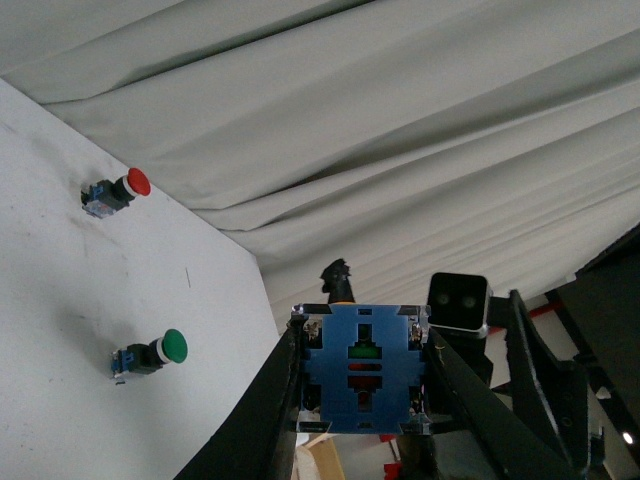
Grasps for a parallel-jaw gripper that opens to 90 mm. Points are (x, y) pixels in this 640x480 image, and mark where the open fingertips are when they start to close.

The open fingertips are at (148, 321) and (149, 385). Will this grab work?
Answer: Yes

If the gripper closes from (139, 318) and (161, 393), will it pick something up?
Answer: Yes

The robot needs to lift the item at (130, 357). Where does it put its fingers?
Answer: [[154, 378], [155, 332]]

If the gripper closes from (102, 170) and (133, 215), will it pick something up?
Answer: Yes

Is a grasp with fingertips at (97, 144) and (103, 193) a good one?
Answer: No

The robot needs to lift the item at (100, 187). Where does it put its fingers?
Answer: [[108, 169], [134, 211]]

